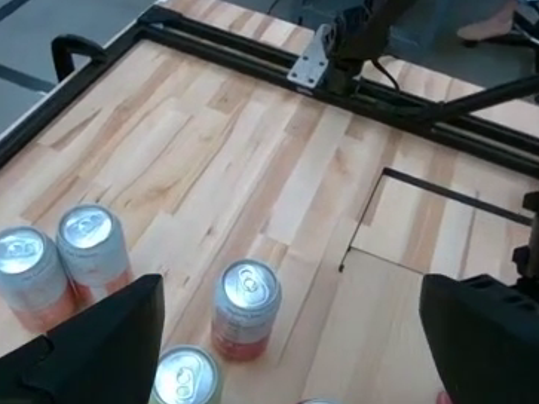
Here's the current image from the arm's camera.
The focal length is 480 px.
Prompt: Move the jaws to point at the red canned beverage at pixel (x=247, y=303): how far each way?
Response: Left 1.3 cm; down 17.3 cm

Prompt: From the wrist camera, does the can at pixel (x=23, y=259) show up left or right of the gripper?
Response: Left

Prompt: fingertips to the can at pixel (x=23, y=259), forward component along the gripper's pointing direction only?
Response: 30.3 cm

